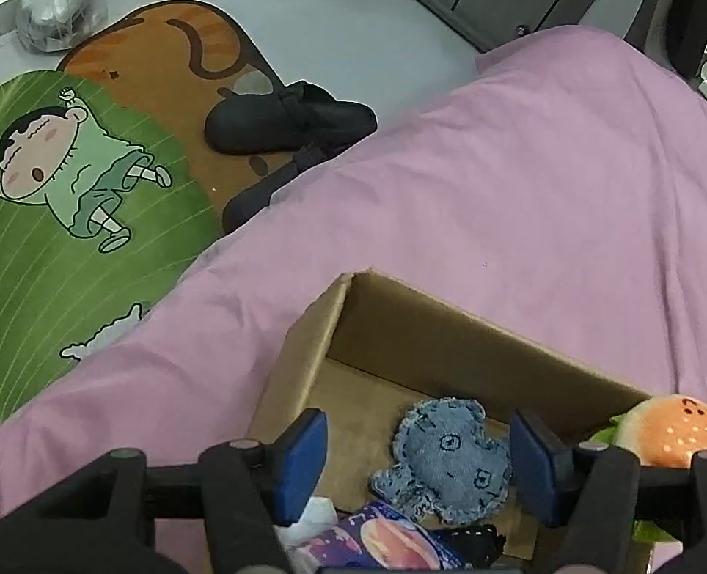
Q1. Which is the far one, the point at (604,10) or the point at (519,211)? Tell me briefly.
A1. The point at (604,10), it's more distant.

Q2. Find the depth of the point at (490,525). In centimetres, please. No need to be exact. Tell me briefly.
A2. 24 cm, roughly.

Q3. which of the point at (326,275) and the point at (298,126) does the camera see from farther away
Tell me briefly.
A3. My answer is the point at (298,126).

